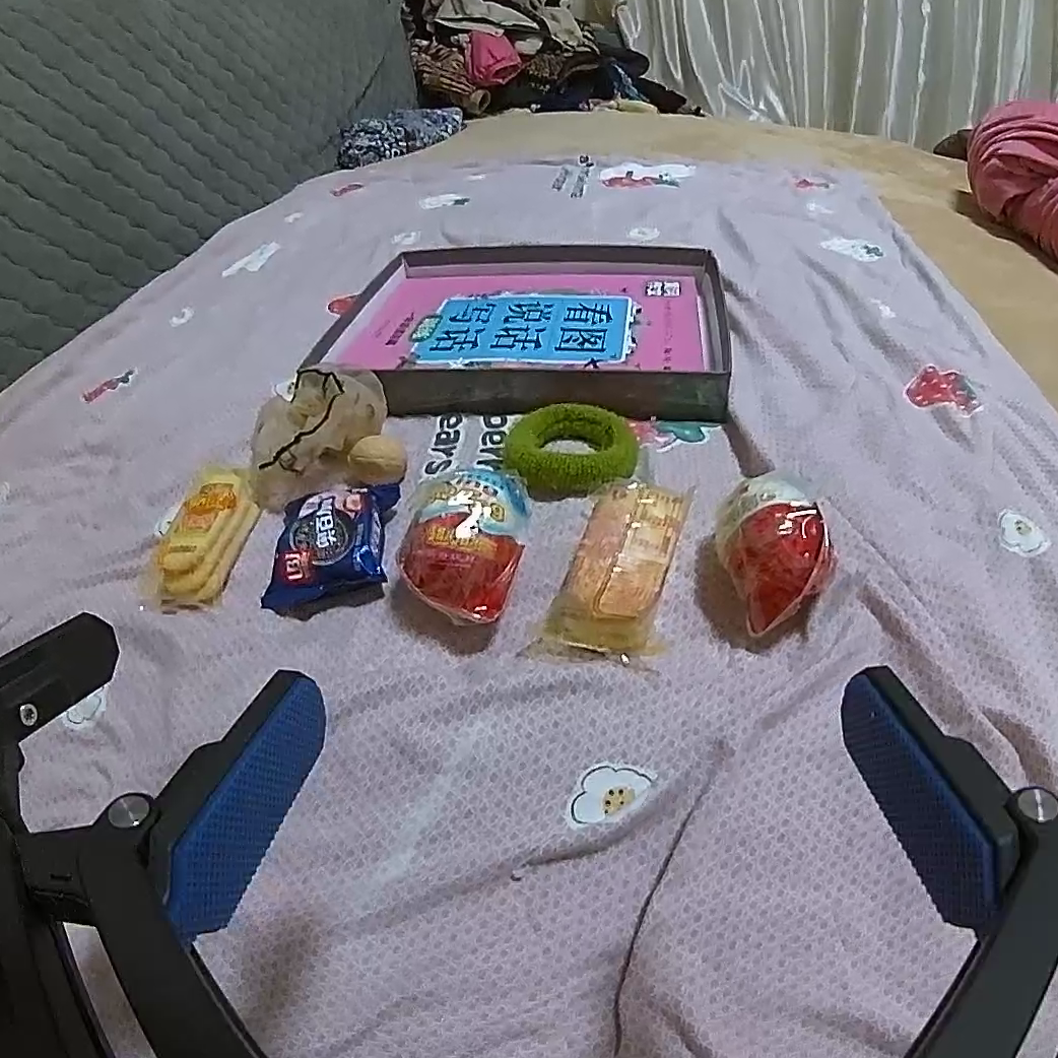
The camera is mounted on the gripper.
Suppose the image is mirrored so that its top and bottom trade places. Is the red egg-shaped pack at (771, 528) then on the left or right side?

right

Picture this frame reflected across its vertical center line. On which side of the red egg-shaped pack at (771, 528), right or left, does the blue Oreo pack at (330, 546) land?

right

